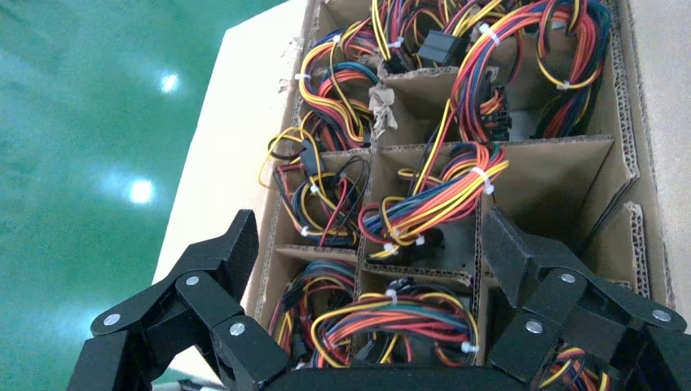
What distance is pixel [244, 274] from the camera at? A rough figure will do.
14cm
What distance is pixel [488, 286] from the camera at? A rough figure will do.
22cm
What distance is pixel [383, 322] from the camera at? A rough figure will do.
20cm
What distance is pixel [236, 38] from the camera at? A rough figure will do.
39cm
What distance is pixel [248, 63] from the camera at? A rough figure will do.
36cm
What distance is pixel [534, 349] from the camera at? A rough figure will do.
8cm
